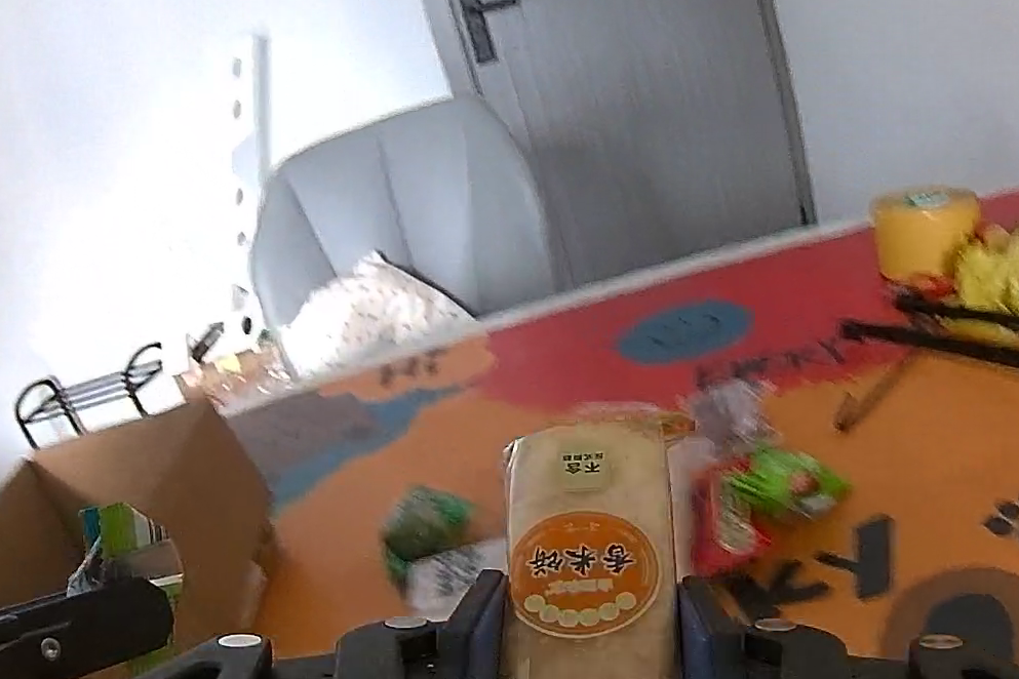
Where is the orange label relative to the yellow tape roll in the image, left or right?
left
From the camera's viewpoint, does the orange label sit closer or farther than the yellow tape roll?
closer
With the gripper camera view in mind, would the orange label be wider than 2 inches?
no
Considering only the image's vertical axis, to reach the orange label, which way does the yellow tape roll need to move?
down
